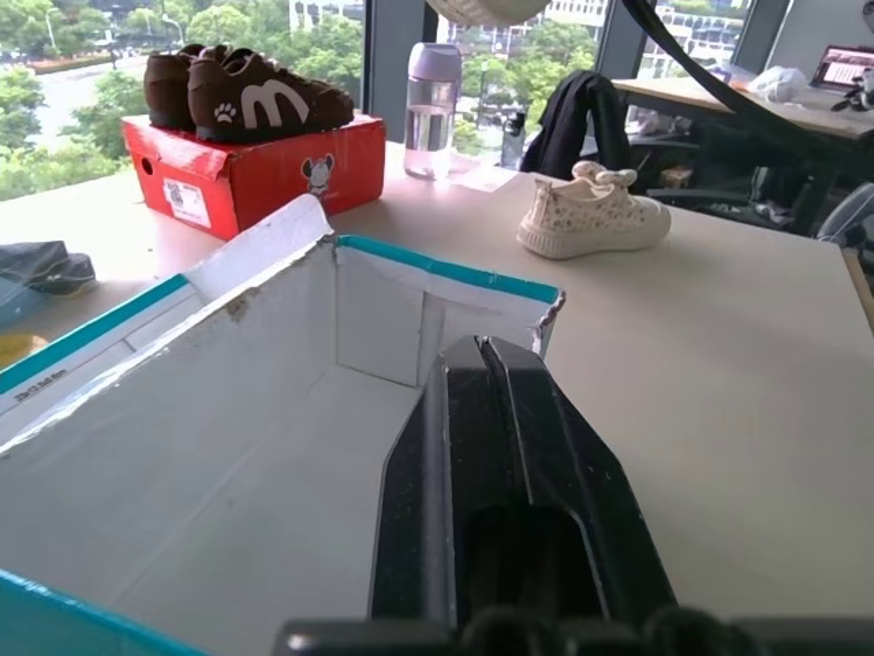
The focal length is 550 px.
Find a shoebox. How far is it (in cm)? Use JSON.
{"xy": [220, 187], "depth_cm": 45.4}
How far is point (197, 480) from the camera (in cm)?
23.0
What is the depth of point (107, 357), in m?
0.283
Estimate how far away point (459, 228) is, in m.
0.553
